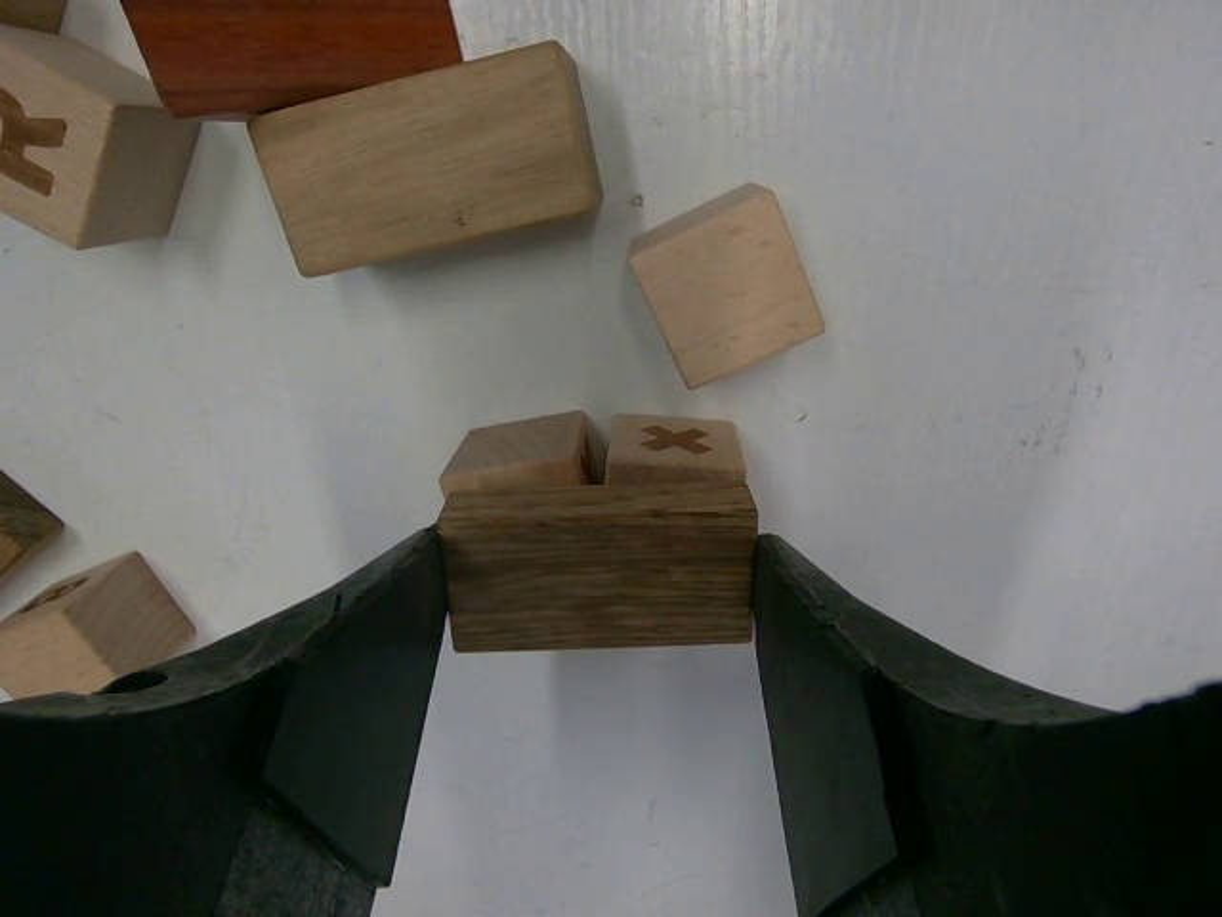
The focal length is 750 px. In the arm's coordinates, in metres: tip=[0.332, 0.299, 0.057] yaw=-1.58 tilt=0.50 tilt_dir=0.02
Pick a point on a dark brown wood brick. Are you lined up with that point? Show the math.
Dark brown wood brick: at (598, 554)
Where the gripper would land: (599, 547)
Gap right in the image ≈ 0.000 m
Gap up in the image ≈ 0.003 m
Image right, in the arm's axes = (cos(yaw), sin(yaw)) = (cos(-1.58), sin(-1.58)) = (-0.009, -1.000)
Image up, in the arm's axes = (-sin(yaw), cos(yaw)) = (1.000, -0.009)
Move = gap right * image right + gap up * image up = 0.000 * (-0.009, -1.000) + 0.003 * (1.000, -0.009) = (0.003, 0.000) m
Target = tip + move = (0.332, 0.299) + (0.003, 0.000) = (0.335, 0.299) m
Distance to move = sqrt(0.003^2 + 0.000^2) = 0.003 m
Lined up (within 0.02 m)? 0.003 < 0.02, so yes
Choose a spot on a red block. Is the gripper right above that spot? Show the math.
Red block: at (287, 48)
Where the gripper would land: (599, 547)
Gap right in the image ≈ -0.056 m
Gap up in the image ≈ 0.090 m
Image right, in the arm's axes = (cos(yaw), sin(yaw)) = (cos(-1.58), sin(-1.58)) = (-0.009, -1.000)
Image up, in the arm's axes = (-sin(yaw), cos(yaw)) = (1.000, -0.009)
Move = gap right * image right + gap up * image up = -0.056 * (-0.009, -1.000) + 0.090 * (1.000, -0.009) = (0.091, 0.055) m
Target = tip + move = (0.332, 0.299) + (0.091, 0.055) = (0.423, 0.354) m
Distance to move = sqrt(0.091^2 + 0.055^2) = 0.106 m
Lined up (within 0.02 m)? 0.106 >= 0.02, so no
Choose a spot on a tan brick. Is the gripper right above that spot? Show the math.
Tan brick: at (424, 157)
Where the gripper would land: (599, 547)
Gap right in the image ≈ -0.032 m
Gap up in the image ≈ 0.072 m
Image right, in the arm's axes = (cos(yaw), sin(yaw)) = (cos(-1.58), sin(-1.58)) = (-0.009, -1.000)
Image up, in the arm's axes = (-sin(yaw), cos(yaw)) = (1.000, -0.009)
Move = gap right * image right + gap up * image up = -0.032 * (-0.009, -1.000) + 0.072 * (1.000, -0.009) = (0.072, 0.031) m
Target = tip + move = (0.332, 0.299) + (0.072, 0.031) = (0.404, 0.330) m
Distance to move = sqrt(0.072^2 + 0.031^2) = 0.078 m
Lined up (within 0.02 m)? 0.078 >= 0.02, so no
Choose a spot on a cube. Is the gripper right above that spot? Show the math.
Cube: at (726, 283)
Where the gripper would land: (599, 547)
Gap right in the image ≈ 0.024 m
Gap up in the image ≈ 0.049 m
Image right, in the arm's axes = (cos(yaw), sin(yaw)) = (cos(-1.58), sin(-1.58)) = (-0.009, -1.000)
Image up, in the arm's axes = (-sin(yaw), cos(yaw)) = (1.000, -0.009)
Move = gap right * image right + gap up * image up = 0.024 * (-0.009, -1.000) + 0.049 * (1.000, -0.009) = (0.049, -0.024) m
Target = tip + move = (0.332, 0.299) + (0.049, -0.024) = (0.381, 0.275) m
Distance to move = sqrt(0.049^2 + (-0.024)^2) = 0.055 m
Lined up (within 0.02 m)? 0.055 >= 0.02, so no
